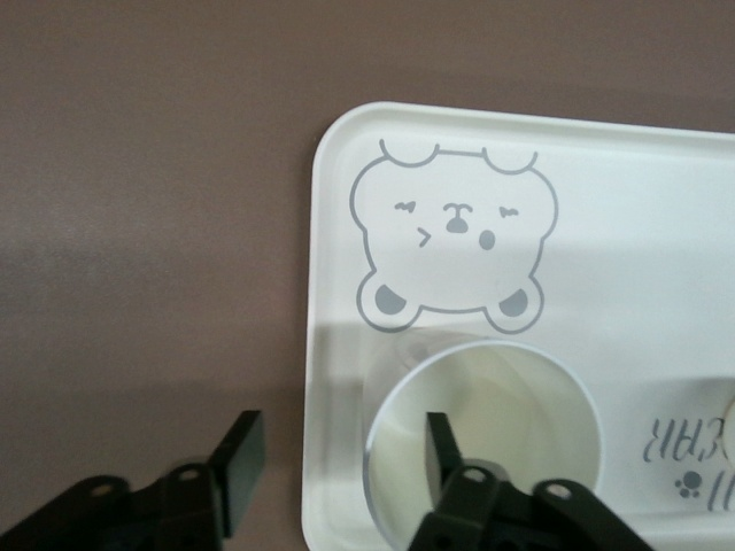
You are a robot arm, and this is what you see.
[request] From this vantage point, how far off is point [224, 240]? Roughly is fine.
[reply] It's roughly 0.20m from the lens.
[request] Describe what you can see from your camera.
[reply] A white tray with rounded corners lies on a plain brown surface, printed with grey artwork and some upside-down lettering. A round, open-topped cup is in the lower part of the view, and another object is just visible at the right edge. Two black gripper fingers reach in from the bottom, one of them in front of the cup.
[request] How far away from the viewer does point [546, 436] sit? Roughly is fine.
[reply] I'd say 0.19m.
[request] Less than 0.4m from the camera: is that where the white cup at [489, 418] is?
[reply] Yes
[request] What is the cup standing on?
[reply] A white tray
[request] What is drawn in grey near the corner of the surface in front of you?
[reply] A cartoon bear, upside down
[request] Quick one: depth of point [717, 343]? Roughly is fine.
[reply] 0.24m from the camera.
